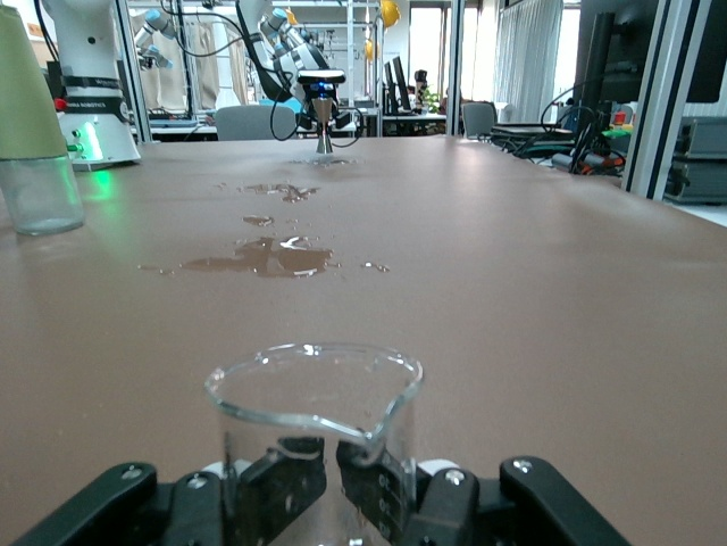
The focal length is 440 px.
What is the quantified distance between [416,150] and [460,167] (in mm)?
358

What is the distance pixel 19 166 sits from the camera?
47.8cm

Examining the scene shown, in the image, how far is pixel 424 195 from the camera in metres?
0.70

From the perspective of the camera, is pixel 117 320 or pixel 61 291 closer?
pixel 117 320

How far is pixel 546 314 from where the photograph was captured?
1.013 ft

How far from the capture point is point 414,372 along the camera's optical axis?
243mm

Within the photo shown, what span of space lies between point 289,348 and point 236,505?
0.16m

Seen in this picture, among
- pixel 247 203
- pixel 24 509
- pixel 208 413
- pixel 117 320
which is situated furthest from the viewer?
pixel 247 203

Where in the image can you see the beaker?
[314, 415]

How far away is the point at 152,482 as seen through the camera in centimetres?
10.1

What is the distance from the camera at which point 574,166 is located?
2.950 ft

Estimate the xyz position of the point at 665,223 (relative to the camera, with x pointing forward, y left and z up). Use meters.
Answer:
(0.517, -0.355, 0.061)

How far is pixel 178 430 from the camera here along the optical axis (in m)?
0.20

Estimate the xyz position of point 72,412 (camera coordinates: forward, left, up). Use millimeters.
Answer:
(217, 147, -69)

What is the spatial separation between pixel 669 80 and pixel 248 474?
66.7cm

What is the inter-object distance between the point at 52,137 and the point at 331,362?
1.515 ft

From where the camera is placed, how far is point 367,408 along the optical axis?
0.21 meters
